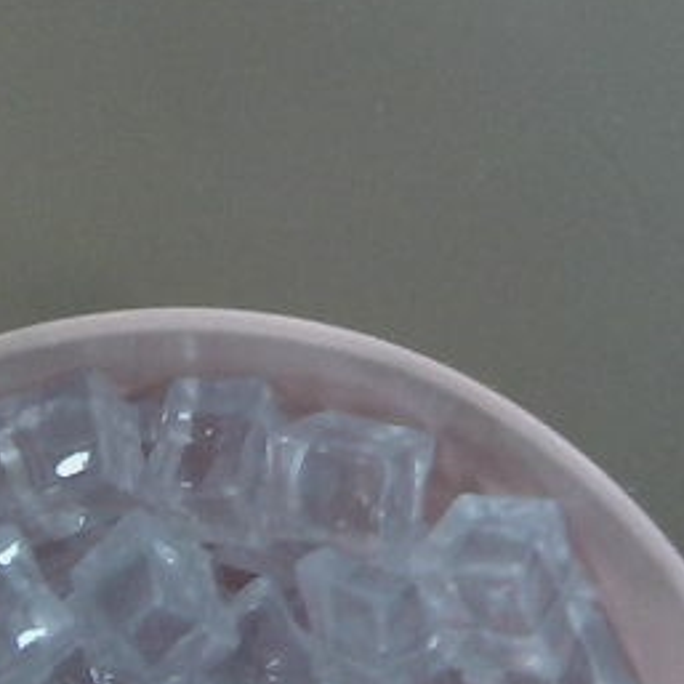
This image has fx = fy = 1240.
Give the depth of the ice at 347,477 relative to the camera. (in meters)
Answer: The camera is 0.217 meters from the ice at 347,477.
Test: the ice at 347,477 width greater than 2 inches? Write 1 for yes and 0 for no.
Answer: 0
